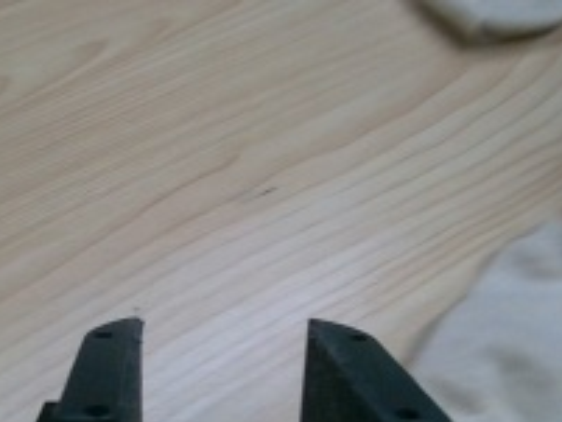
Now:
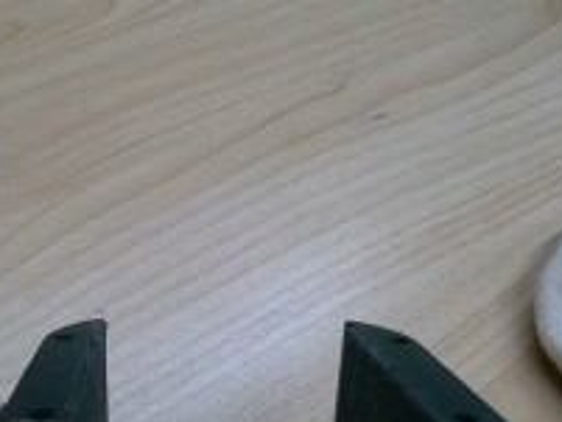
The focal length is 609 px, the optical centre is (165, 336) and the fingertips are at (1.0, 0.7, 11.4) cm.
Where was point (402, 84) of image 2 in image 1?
[293, 154]
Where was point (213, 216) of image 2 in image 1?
[82, 317]
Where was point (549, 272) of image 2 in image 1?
[419, 367]
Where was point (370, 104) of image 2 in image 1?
[258, 179]
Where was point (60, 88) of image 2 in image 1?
out of view
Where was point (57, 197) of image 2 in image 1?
out of view
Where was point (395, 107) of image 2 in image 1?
[284, 181]
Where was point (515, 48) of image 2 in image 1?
[416, 107]
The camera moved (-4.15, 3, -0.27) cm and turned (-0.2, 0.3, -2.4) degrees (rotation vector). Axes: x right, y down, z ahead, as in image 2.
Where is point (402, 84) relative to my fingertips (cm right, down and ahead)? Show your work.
Same point in image 1: (293, 154)
Lens distortion: small
Corrected for the turn = (293, 154) rotated by (0.2, -0.3, 2.4) degrees = (297, 157)
Disparity in x = 297 - 402 = -105 px
Pixels from centre = 297 - 165 = 132 px
Depth = (focal length * move right - pixels from centre * move ahead) / disparity = (609 * (-4.15) - 132 * (-0.27)) / (-105) = (-2527.35 - (-35.64)) / (-105) = -2491.71 / (-105) = 23.7 cm
Right of the camera = (x - centre x) * depth / focal length = (402 - 165) * 23.7 / 609 = 9.2 cm
Down from the camera = (y - centre y) * depth / focal length = (84 - 336) * 23.7 / 609 = -9.8 cm
Offset = (right, down, depth) - fingertips = (9.2, -9.8, 23.7) - (1.0, 0.7, 11.4) = (8.2, -10.5, 12.3) cm
Between the fingers? no
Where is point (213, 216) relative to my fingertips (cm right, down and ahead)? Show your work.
Same point in image 1: (82, 317)
Lens distortion: small
Corrected for the turn = (82, 317) rotated by (0.2, -0.3, 2.4) degrees = (80, 311)
Disparity in x = 80 - 213 = -133 px
Pixels from centre = 80 - 165 = -85 px
Depth = (focal length * move right - pixels from centre * move ahead) / disparity = (609 * (-4.15) - (-85) * (-0.27)) / (-133) = (-2527.35 - 22.95) / (-133) = -2550.3 / (-133) = 19.2 cm
Right of the camera = (x - centre x) * depth / focal length = (213 - 165) * 19.2 / 609 = 1.5 cm
Down from the camera = (y - centre y) * depth / focal length = (216 - 336) * 19.2 / 609 = -3.8 cm
Offset = (right, down, depth) - fingertips = (1.5, -3.8, 19.2) - (1.0, 0.7, 11.4) = (0.5, -4.5, 7.8) cm
Between the fingers? no
